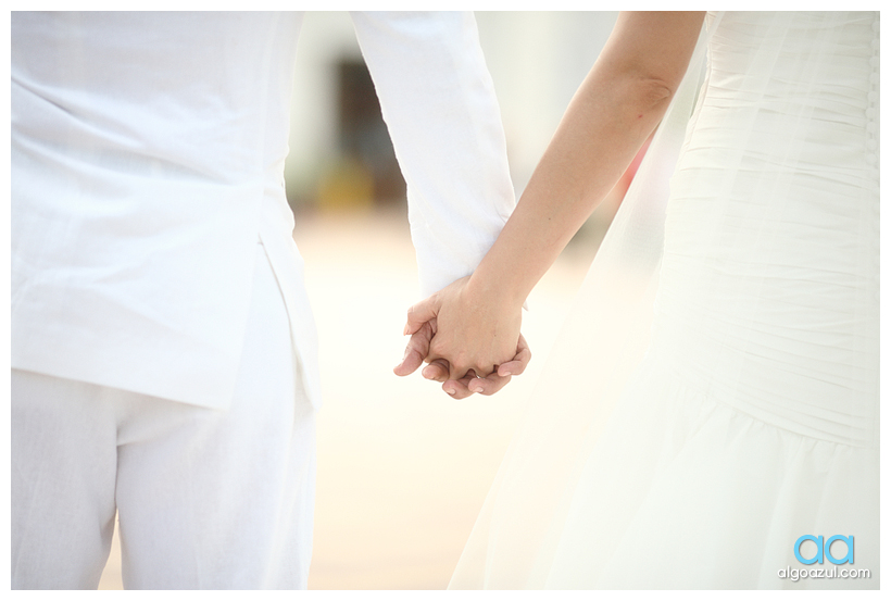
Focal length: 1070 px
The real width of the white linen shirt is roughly 0.456 m.
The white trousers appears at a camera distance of 1.006 m.
